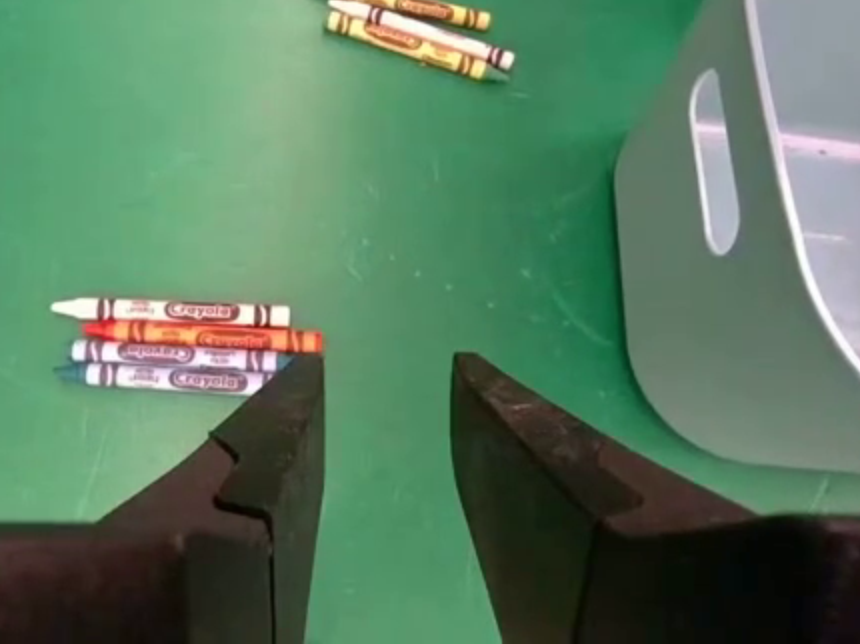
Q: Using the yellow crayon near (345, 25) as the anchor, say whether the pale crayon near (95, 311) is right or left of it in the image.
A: left
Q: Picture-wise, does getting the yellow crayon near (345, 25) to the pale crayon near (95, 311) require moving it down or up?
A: down
